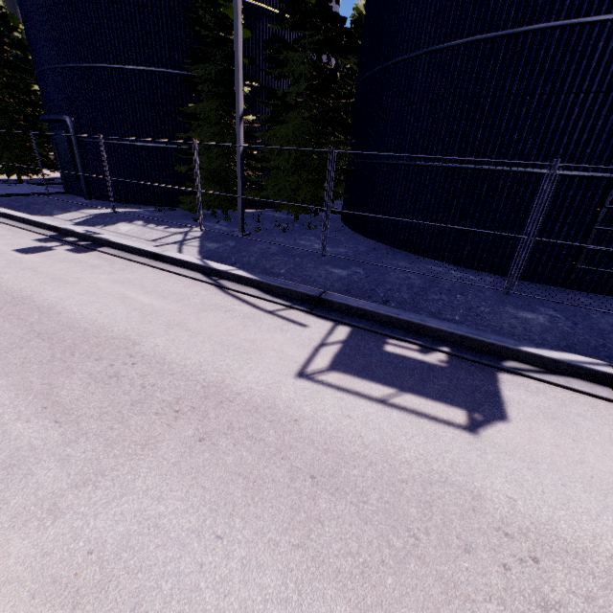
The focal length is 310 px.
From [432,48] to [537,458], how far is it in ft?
36.3

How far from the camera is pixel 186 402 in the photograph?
153 inches

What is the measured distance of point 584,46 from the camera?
7.04 m

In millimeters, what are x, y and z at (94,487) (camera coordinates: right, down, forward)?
(-1963, 1671, 2836)

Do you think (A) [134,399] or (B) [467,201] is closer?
(A) [134,399]

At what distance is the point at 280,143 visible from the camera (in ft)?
44.4

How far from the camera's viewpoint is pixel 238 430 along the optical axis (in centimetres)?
354

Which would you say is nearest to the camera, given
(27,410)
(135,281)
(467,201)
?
(27,410)

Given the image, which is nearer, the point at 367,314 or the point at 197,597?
the point at 197,597

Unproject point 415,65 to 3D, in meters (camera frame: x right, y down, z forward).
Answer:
(3.47, -7.69, 9.78)

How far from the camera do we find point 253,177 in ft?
49.8

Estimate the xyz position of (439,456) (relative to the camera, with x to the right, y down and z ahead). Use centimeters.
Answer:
(148, 167, 341)

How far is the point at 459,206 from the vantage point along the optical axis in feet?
31.5

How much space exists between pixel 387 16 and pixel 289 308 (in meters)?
11.4

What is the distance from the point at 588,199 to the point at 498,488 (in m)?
8.46

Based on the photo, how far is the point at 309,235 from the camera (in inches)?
503

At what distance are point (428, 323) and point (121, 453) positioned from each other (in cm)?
508

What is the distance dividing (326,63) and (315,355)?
45.4 ft

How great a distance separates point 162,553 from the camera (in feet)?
7.90

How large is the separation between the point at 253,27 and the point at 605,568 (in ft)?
66.0

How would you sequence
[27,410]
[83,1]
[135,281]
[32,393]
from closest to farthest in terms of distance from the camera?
[27,410], [32,393], [135,281], [83,1]

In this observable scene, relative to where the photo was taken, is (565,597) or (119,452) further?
(119,452)

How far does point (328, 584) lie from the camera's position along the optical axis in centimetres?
230
